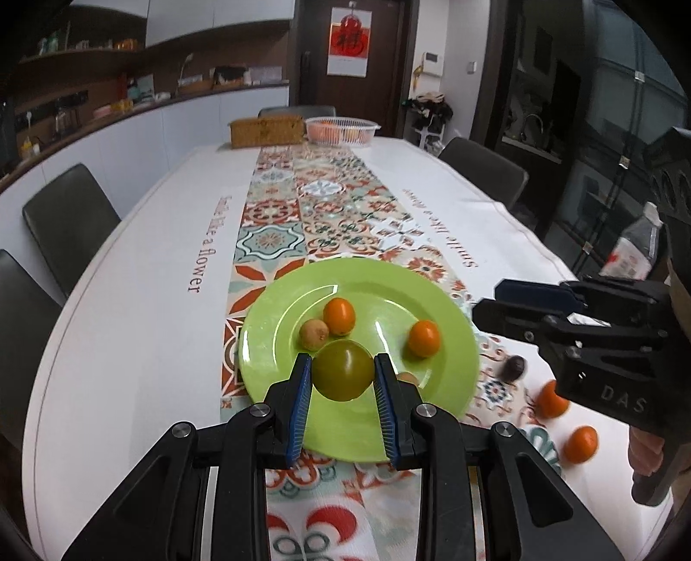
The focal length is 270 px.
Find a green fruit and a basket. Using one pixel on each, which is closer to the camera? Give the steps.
Green fruit: at (344, 367), depth: about 11.0 cm
Basket: at (332, 131), depth: about 75.9 cm
Compare the depths: 11.0 < 75.9
Answer: green fruit
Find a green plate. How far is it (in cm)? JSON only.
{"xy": [389, 297], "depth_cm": 28.2}
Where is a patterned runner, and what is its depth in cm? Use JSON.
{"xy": [315, 203], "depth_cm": 45.0}
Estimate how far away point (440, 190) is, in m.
0.567
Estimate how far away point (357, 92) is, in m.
1.755
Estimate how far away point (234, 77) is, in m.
1.264
